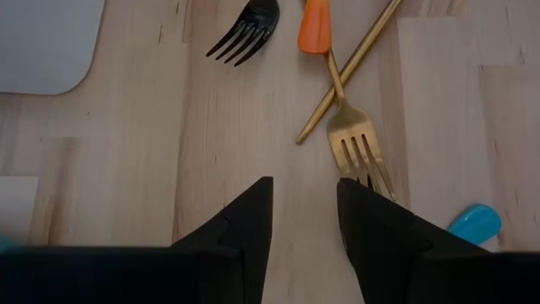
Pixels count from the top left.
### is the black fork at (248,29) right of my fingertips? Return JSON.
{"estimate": false}

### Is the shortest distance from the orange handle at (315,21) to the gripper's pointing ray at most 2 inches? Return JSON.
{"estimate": false}

